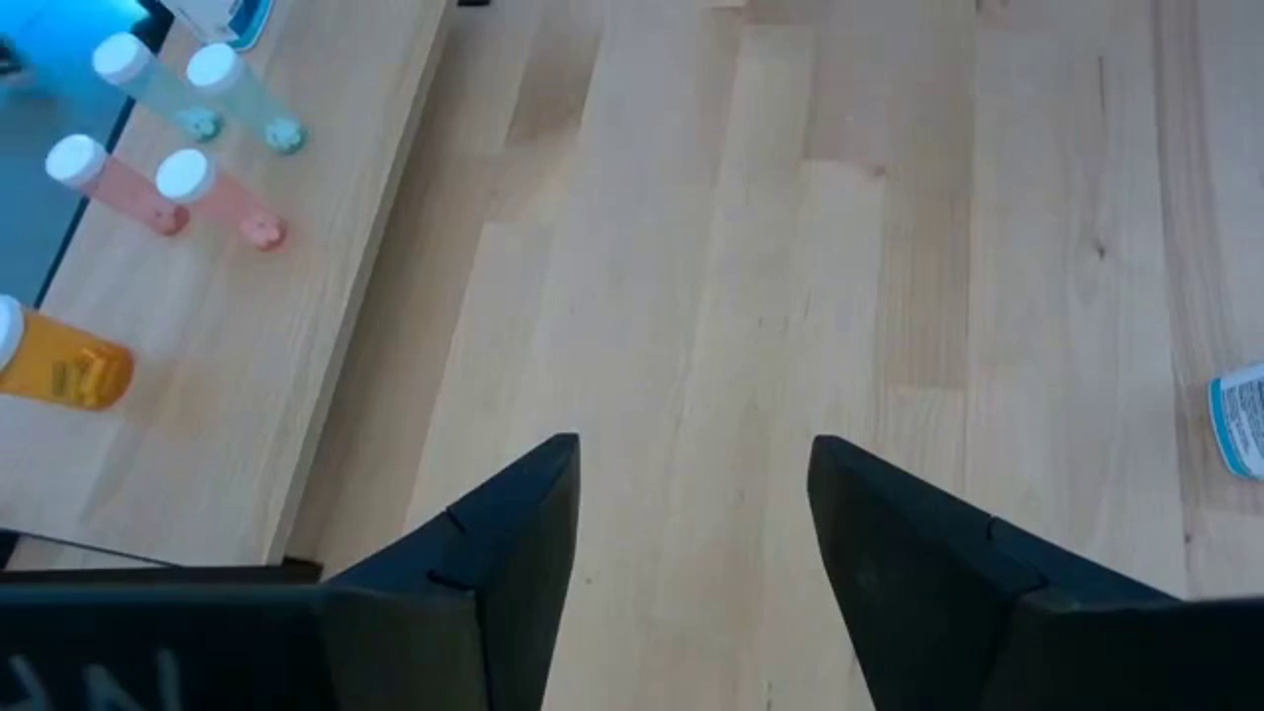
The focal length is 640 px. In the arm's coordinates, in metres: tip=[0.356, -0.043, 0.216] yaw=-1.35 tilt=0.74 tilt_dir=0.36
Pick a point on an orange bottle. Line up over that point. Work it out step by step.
Orange bottle: at (68, 368)
Spot straight below the gripper: (717, 569)
Offset right in the picture ~ -0.322 m
Offset up in the picture ~ 0.094 m
Picture right, in the arm's axes = (cos(yaw), sin(yaw)) = (cos(-1.35), sin(-1.35)) = (0.219, -0.976)
Picture up, in the arm's axes = (-sin(yaw), cos(yaw)) = (0.976, 0.219)
Move = offset right * picture right + offset up * picture up = -0.322 * (0.219, -0.976) + 0.094 * (0.976, 0.219) = (0.021, 0.335) m
New position = tip + move = (0.356, -0.043) + (0.021, 0.335) = (0.377, 0.292) m
Length of the move = sqrt(0.021**2 + 0.335**2) = 0.336 m
Already lined up (within 0.02 m)? 0.336 >= 0.02, so no
